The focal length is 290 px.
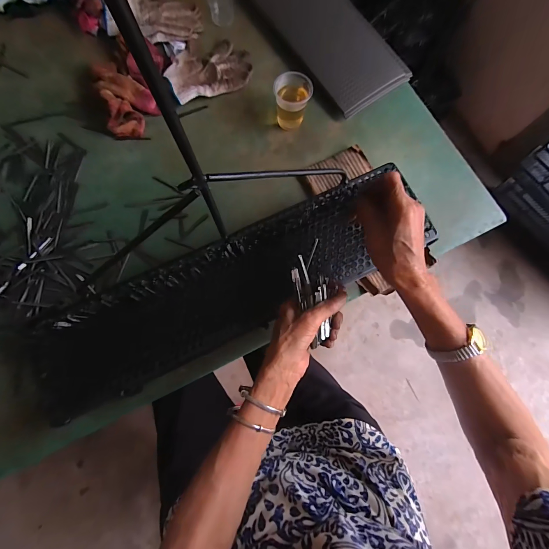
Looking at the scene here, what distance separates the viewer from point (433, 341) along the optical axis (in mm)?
345

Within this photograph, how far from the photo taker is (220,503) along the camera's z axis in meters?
0.295

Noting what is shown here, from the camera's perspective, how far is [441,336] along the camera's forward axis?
1.094ft

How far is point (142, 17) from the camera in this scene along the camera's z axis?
23.48 inches

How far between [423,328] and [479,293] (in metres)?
1.022

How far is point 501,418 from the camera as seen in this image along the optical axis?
31.8 centimetres

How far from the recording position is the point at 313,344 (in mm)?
369

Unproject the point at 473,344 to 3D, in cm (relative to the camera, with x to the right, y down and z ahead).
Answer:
(22.1, 7.8, 32.2)

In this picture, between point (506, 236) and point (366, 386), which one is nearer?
point (366, 386)

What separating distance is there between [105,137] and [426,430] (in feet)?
4.303

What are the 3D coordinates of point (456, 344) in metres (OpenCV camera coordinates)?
(0.207, 0.080, 0.328)

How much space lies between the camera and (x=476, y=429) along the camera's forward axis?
33.8 cm

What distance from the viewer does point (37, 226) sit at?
0.487 metres

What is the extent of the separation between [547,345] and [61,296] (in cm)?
157.0

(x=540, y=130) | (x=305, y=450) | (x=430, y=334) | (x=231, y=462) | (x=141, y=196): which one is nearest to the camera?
(x=231, y=462)

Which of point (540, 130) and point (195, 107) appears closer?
point (195, 107)

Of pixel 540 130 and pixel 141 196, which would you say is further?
pixel 540 130

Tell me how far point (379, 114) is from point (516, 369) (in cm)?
112.0

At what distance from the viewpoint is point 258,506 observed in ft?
1.189

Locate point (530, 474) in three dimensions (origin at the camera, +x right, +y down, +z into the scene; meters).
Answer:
(0.242, 0.189, 0.271)

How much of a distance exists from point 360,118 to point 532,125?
1040 millimetres

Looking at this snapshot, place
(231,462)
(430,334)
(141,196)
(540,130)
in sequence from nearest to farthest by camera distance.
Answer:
(231,462) → (430,334) → (141,196) → (540,130)

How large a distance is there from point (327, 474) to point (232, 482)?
143 millimetres
